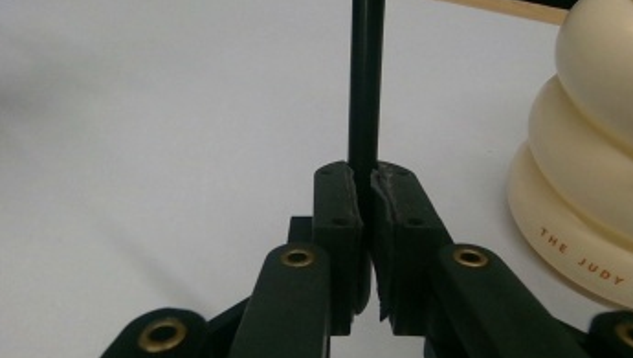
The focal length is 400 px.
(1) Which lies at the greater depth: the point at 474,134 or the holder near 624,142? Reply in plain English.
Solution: That would be the point at 474,134.
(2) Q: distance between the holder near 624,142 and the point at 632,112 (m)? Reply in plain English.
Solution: Best guess: 0.010 meters.
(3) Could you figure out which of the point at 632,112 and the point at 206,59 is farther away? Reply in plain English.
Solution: I think the point at 206,59.
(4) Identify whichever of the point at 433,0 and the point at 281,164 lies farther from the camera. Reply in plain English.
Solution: The point at 433,0 is farther.
